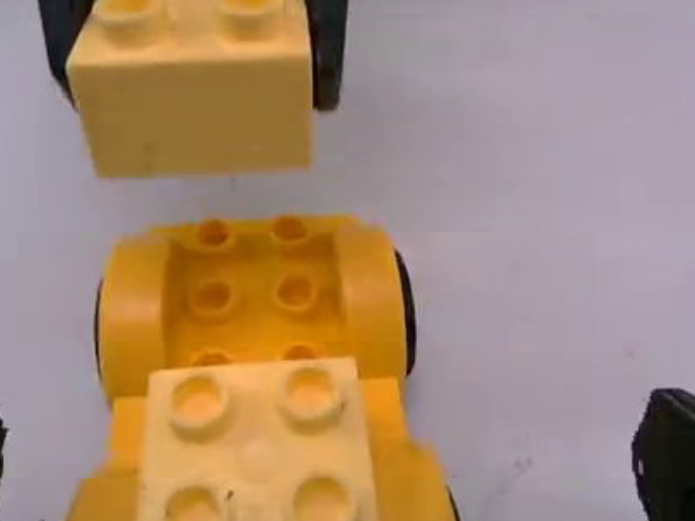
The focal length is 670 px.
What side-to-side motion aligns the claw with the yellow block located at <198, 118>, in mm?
left by 17 mm
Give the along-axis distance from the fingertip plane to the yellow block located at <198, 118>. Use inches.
around 0.6 in
